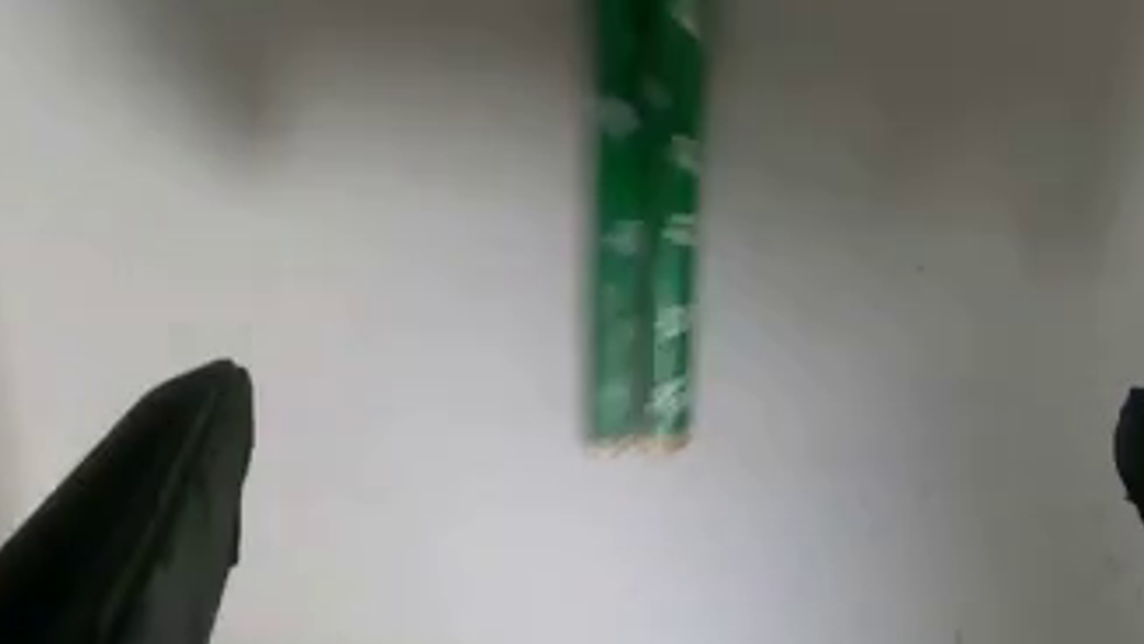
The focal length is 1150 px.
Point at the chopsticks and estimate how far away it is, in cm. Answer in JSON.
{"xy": [652, 201], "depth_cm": 14.6}
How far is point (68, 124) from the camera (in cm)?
14.7
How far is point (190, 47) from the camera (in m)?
0.14
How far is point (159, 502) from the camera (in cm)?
9.5
